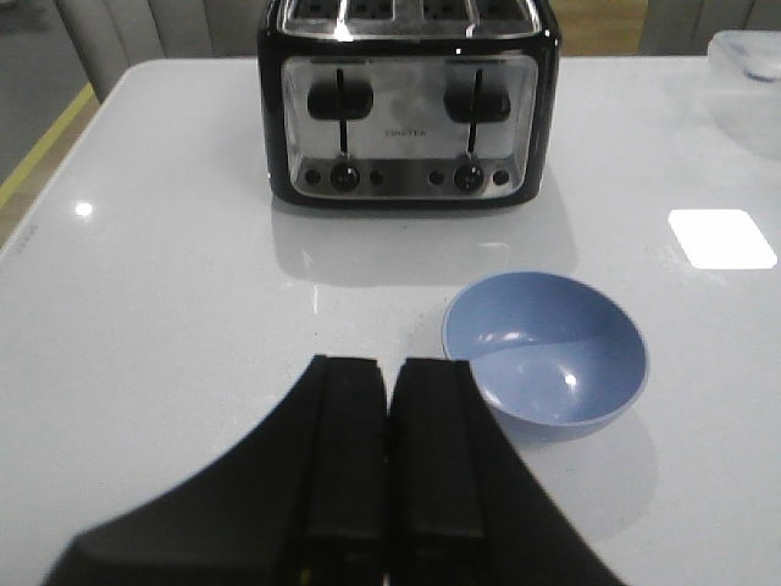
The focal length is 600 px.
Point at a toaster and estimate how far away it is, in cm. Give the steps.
Location: (403, 103)
Edge pixels: (262, 103), (552, 103)
Apparent size = 552 - 262 = 290 px
Actual size ~ 24.9 cm
Distance = focal length * actual size / apparent size = 600 * 24.9 / 290 = 51.5 cm
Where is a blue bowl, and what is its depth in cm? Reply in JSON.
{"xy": [554, 353], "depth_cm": 45.5}
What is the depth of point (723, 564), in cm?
35.0
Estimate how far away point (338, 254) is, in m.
0.549
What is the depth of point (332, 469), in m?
0.083
